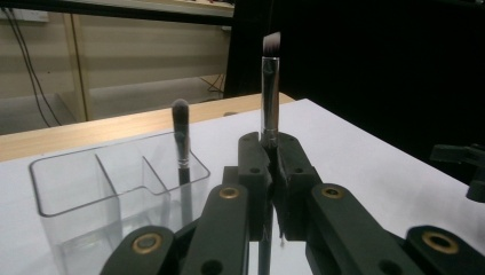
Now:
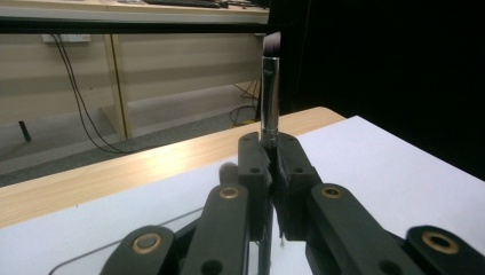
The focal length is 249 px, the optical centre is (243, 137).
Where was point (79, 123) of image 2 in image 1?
[34, 110]
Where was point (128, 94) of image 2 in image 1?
[90, 80]
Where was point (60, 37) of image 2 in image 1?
[13, 14]
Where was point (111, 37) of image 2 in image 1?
[72, 19]
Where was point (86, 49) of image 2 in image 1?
[43, 30]
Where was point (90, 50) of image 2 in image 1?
[48, 32]
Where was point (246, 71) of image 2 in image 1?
[213, 64]
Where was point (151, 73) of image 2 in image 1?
[115, 61]
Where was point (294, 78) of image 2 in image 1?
[258, 72]
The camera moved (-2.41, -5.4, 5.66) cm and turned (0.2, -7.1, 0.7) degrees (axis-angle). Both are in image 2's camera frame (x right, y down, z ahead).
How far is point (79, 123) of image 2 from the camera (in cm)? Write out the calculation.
In image 1: (34, 110)
Lens distortion: small
Without the rotation = (34, 110) rotated by (-0.2, 7.1, -0.7) degrees = (82, 115)
Shift in y = 115 − 123 = -8 px, too small to triangulate
Depth ≈ 161.7 cm
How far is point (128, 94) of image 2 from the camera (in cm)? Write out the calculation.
In image 1: (90, 80)
Lens distortion: small
Without the rotation = (90, 80) rotated by (-0.2, 7.1, -0.7) degrees = (129, 86)
Shift in y = 86 − 94 = -8 px, too small to triangulate
Depth ≈ 138.5 cm
